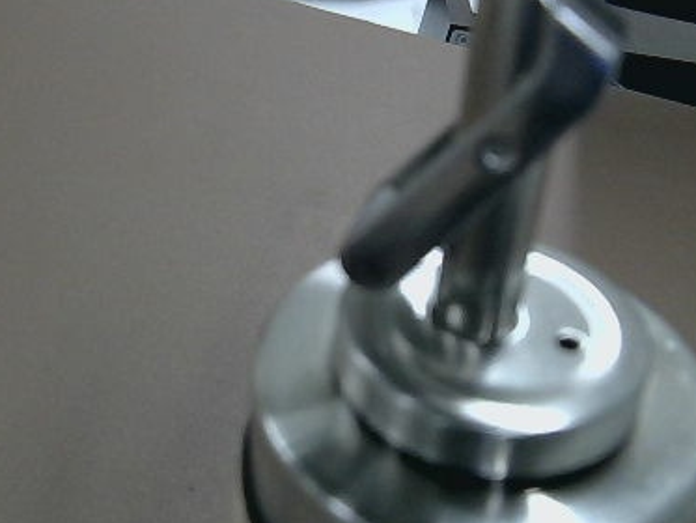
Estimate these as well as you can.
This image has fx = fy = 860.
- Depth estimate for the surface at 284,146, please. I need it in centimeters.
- roughly 39.7 centimeters
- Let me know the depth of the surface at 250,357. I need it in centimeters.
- roughly 31.4 centimeters
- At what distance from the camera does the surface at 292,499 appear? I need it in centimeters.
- roughly 16.1 centimeters
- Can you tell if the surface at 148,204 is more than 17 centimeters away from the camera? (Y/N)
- Y
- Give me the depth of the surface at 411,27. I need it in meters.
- roughly 0.682 meters
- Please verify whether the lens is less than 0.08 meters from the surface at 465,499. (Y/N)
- N
